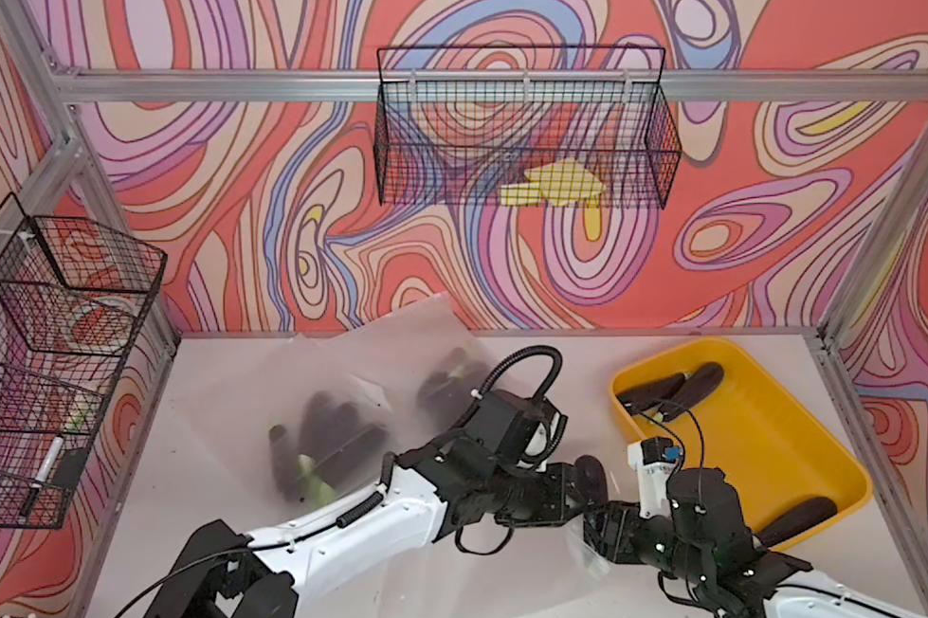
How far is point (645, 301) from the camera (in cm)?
121.1
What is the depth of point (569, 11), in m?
0.871
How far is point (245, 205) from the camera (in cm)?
107.0
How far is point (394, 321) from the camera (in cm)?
121.4
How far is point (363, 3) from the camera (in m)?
0.863
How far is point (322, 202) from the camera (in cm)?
106.9
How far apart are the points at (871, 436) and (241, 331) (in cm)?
109.4
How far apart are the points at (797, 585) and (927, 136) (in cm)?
73.4
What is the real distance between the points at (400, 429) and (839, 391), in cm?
74.7
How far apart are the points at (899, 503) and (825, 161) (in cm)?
52.9
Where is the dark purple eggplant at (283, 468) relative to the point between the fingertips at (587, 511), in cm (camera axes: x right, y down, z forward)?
-41.4, -3.4, 18.1
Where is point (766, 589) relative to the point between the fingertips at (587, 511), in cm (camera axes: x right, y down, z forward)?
12.6, 3.6, -21.2
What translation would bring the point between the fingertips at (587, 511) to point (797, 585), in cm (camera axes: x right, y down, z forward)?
14.8, 3.0, -22.4
